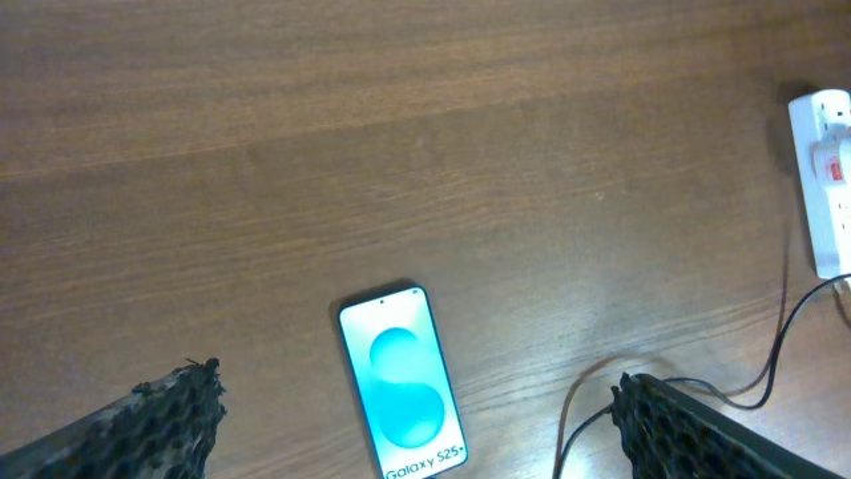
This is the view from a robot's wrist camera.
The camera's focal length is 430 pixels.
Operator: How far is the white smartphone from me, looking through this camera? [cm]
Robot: The white smartphone sits about 35.0 centimetres away.
